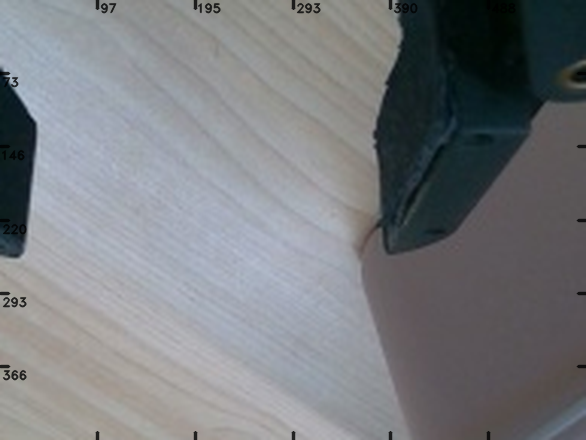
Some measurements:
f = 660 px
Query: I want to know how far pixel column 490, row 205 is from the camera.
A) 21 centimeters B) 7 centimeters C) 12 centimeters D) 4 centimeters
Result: A
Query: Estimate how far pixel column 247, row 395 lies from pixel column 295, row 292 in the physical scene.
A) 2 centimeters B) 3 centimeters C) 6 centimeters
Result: C
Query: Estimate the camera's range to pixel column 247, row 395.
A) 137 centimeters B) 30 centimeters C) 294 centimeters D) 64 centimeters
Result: B
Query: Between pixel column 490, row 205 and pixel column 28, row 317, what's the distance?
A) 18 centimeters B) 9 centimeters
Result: A
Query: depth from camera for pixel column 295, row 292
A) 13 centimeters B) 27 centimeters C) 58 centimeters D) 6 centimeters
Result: B
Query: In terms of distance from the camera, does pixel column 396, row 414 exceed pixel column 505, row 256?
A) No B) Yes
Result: B
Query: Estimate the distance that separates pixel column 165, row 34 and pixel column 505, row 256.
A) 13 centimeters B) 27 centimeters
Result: A
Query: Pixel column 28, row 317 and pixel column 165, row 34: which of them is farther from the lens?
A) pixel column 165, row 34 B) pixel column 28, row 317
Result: B
